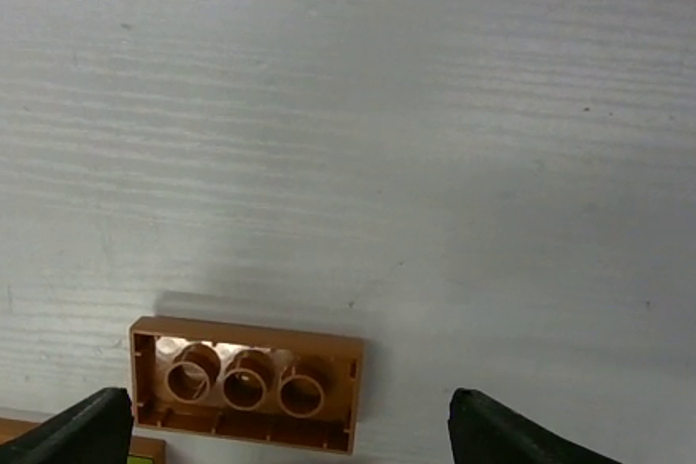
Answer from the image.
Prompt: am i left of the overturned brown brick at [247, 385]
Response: No

